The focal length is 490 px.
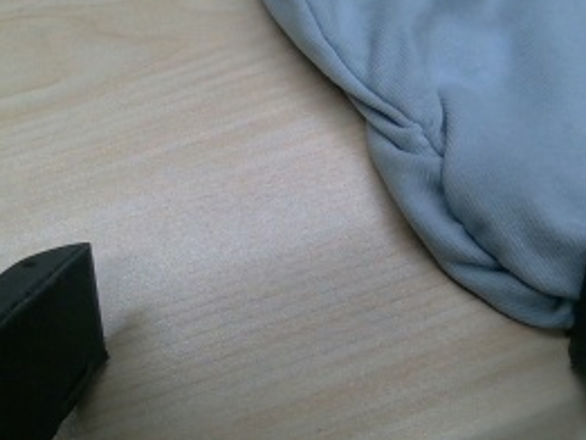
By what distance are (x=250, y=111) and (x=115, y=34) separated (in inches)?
1.86

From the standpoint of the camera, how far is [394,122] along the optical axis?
11.4 centimetres

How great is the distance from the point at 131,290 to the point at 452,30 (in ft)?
0.335

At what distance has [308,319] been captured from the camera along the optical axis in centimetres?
9.8

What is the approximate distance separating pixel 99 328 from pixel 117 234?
0.95 inches

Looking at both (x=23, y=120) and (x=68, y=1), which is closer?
(x=23, y=120)

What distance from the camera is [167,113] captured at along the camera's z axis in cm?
12.3

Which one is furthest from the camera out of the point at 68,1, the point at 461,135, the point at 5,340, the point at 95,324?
the point at 68,1

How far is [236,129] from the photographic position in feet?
0.396

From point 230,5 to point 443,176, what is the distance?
0.082 meters

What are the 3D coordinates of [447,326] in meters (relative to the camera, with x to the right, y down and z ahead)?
(0.031, 0.022, 0.098)

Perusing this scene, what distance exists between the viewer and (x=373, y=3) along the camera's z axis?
13.2 cm

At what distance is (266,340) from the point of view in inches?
3.79

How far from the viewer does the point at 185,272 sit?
0.338ft

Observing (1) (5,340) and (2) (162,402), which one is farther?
(2) (162,402)

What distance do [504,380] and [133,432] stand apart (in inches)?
2.79

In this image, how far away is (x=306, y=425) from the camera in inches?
3.49

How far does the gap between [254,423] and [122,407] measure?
0.083 ft

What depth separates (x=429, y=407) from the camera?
0.296 feet

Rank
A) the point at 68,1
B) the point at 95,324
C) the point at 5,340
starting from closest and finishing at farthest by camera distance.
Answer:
1. the point at 5,340
2. the point at 95,324
3. the point at 68,1

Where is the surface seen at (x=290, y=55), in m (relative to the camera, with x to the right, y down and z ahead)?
(-0.001, -0.044, 0.133)

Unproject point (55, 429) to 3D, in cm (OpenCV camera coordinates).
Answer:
(-3.6, 3.1, 7.1)

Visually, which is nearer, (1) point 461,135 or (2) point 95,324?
(2) point 95,324
